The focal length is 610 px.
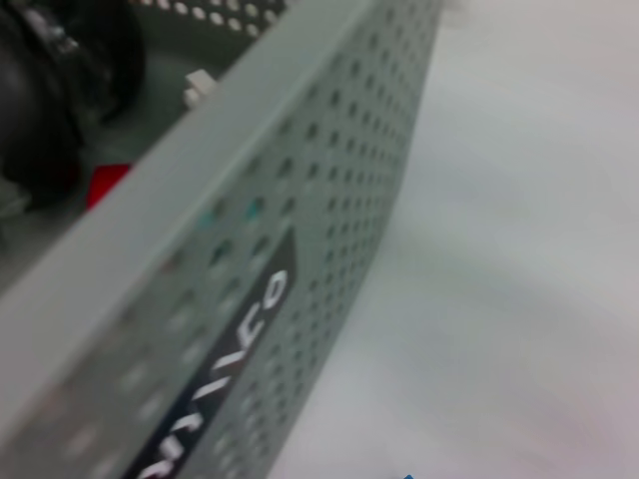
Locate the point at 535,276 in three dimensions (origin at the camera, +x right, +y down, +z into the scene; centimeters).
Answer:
(8.9, 1.3, 24.6)

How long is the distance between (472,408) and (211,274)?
15.0 centimetres

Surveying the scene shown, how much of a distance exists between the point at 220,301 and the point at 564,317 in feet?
0.577

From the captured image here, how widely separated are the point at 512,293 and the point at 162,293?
0.621ft

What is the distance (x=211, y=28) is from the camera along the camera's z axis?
0.296 metres

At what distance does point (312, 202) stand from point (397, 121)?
72 millimetres

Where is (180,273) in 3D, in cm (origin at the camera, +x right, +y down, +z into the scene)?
(-1.8, 0.4, 8.2)

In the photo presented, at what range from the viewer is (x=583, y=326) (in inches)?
9.15

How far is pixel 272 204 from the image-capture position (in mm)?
104

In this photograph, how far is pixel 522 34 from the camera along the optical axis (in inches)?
13.53

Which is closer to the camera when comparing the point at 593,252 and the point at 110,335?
the point at 110,335

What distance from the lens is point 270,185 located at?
0.328 ft

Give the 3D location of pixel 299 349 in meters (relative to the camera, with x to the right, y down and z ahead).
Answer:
(-0.004, 0.028, 0.161)

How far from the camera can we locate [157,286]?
78 millimetres

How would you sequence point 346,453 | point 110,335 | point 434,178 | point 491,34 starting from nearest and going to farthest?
point 110,335
point 346,453
point 434,178
point 491,34

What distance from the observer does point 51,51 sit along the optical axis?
0.777ft

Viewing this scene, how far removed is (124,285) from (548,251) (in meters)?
0.225

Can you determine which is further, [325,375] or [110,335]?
[325,375]

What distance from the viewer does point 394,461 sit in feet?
0.664

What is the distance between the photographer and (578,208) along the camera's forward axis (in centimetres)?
26.7

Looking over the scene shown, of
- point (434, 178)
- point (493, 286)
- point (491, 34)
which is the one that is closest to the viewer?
point (493, 286)

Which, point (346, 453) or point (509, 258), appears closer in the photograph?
point (346, 453)

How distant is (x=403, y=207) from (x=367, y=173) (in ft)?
0.337
